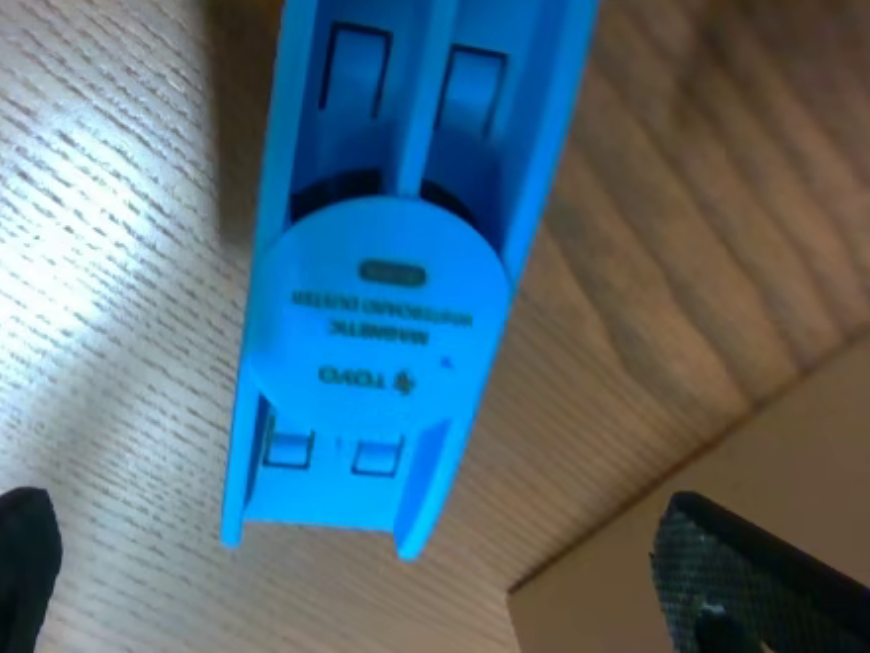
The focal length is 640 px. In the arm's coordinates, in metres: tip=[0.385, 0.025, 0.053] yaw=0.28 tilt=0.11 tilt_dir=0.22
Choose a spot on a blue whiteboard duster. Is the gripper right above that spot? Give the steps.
Blue whiteboard duster: at (435, 30)
Where the gripper would land: (325, 375)
Offset right in the picture ~ 0.021 m
Offset up in the picture ~ 0.065 m
Picture right, in the arm's axes = (cos(yaw), sin(yaw)) = (cos(0.28), sin(0.28)) = (0.961, 0.276)
Picture up, in the arm's axes = (-sin(yaw), cos(yaw)) = (-0.276, 0.961)
Move = offset right * picture right + offset up * picture up = 0.021 * (0.961, 0.276) + 0.065 * (-0.276, 0.961) = (0.002, 0.068) m
Goal = tip + move = (0.385, 0.025) + (0.002, 0.068) = (0.387, 0.093) m
Distance to move = sqrt(0.002**2 + 0.068**2) = 0.068 m
Lined up (within 0.02 m)? 0.068 >= 0.02, so no
